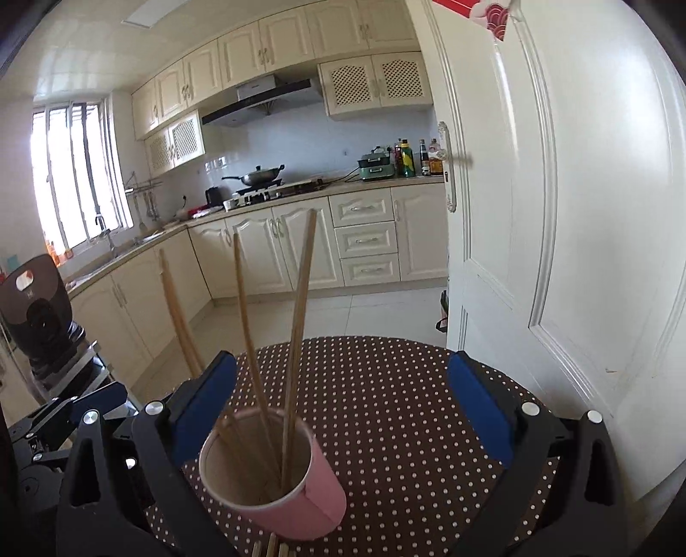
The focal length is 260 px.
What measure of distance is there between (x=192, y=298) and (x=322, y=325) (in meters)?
1.070

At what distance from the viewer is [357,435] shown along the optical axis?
0.747 ft

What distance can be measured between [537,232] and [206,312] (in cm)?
219.9

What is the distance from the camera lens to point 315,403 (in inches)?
10.92

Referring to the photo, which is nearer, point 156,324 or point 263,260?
point 156,324

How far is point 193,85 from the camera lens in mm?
1420

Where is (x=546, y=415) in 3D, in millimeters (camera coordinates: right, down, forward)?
(66, 44, 58)

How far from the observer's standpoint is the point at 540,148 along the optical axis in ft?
0.820

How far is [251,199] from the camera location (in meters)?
1.872

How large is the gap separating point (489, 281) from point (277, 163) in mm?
1997

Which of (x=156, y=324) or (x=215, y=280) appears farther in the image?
(x=215, y=280)

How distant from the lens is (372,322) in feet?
5.113

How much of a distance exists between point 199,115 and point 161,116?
14.90 inches

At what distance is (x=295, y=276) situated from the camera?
188.1 cm

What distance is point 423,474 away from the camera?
175 millimetres

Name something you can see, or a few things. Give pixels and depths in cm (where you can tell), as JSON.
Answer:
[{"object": "white door", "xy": [558, 214], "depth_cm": 26.2}, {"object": "cup", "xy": [317, 501], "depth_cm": 11.8}, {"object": "black appliance", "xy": [39, 309]}]

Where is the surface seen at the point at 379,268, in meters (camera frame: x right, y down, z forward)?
(0.249, -0.078, 1.770)

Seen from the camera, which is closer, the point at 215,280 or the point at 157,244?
the point at 157,244
